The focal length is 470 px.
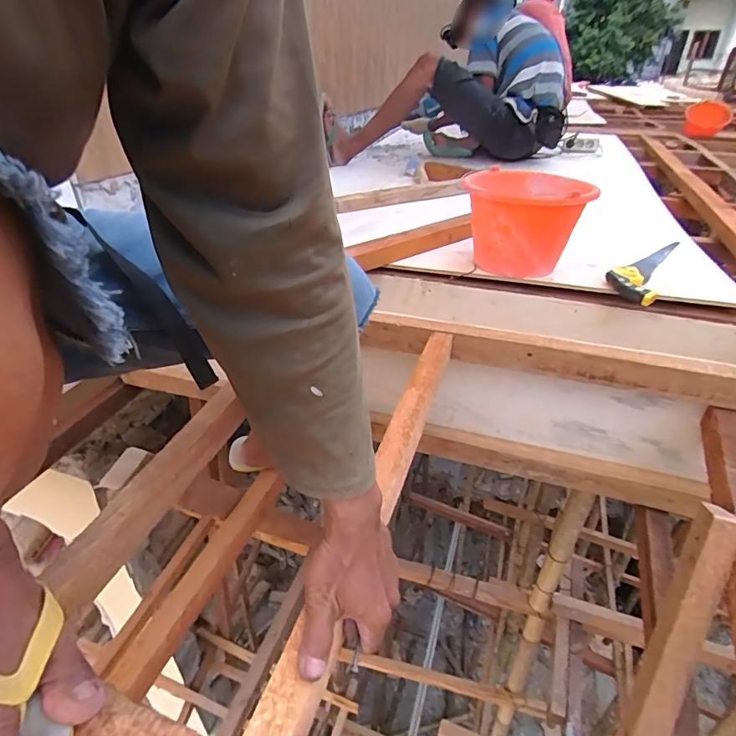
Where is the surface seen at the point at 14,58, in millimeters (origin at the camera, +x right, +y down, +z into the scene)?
(-133, -116, 175)

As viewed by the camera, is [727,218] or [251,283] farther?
[727,218]

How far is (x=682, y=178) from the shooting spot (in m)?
1.906

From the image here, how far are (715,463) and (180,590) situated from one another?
79.4 cm

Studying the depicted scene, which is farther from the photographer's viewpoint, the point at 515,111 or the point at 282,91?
the point at 515,111

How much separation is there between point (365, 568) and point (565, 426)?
0.580 meters

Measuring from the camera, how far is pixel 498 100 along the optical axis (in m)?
2.009

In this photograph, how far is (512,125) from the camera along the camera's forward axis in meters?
2.015

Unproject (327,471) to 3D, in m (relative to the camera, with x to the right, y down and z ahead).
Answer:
(-0.032, 0.083, 0.373)

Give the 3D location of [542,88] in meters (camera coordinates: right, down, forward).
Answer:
(0.730, -1.170, 1.950)

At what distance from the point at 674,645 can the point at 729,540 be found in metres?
0.144

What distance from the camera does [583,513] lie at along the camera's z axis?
4.483 feet

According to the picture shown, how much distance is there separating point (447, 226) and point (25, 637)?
3.388ft

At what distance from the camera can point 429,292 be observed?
97.4cm

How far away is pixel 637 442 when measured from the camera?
32.56 inches

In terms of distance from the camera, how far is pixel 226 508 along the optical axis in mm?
845

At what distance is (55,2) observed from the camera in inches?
7.33

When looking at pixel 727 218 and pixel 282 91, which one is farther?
pixel 727 218

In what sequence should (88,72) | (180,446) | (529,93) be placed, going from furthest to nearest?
(529,93) → (180,446) → (88,72)

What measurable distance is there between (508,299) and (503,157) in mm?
1567

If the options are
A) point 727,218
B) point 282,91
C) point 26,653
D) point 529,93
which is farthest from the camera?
point 529,93

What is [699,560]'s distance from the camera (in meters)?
0.536

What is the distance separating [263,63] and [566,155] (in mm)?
2664
